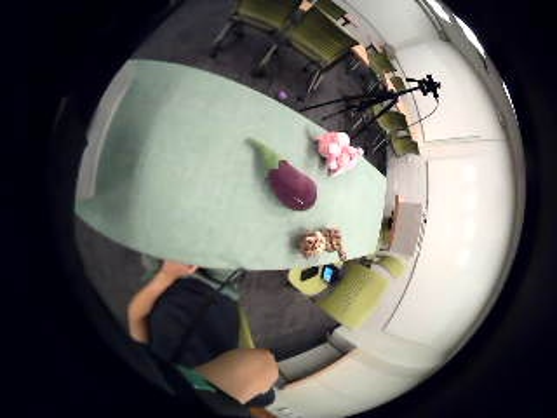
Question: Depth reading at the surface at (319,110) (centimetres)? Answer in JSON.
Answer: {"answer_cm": 133.8}

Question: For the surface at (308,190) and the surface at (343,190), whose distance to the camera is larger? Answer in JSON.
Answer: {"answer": "surface at (343,190)"}

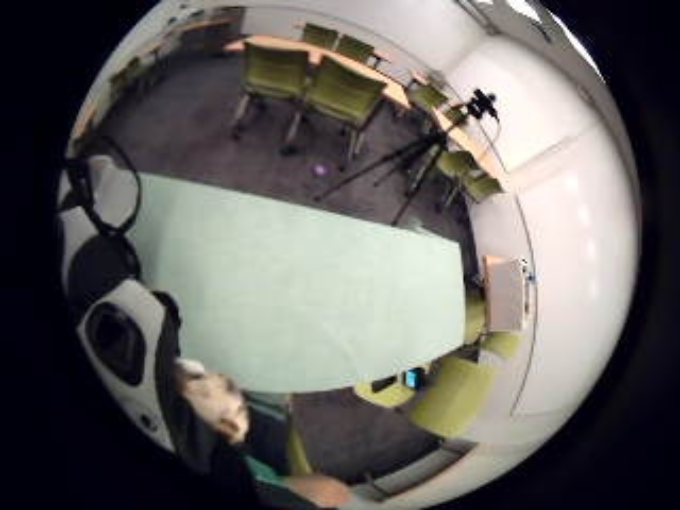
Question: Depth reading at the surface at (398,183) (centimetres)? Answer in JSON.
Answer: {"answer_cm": 173.2}

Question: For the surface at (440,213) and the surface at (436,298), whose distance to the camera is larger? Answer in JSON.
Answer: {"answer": "surface at (440,213)"}

